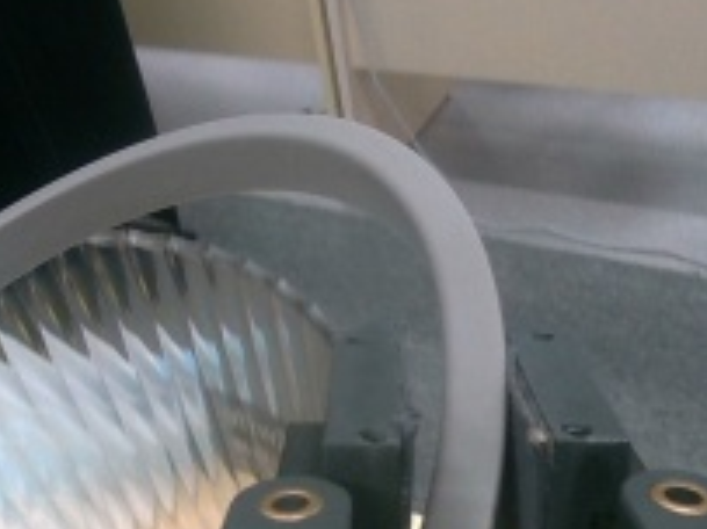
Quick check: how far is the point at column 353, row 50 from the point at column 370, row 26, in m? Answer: Approximately 0.071 m
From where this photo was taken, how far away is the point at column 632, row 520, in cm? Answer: Approximately 6.5 cm
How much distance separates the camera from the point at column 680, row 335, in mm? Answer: Approximately 1342 mm
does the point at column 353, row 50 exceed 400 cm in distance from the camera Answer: No
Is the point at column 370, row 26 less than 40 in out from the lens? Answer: No
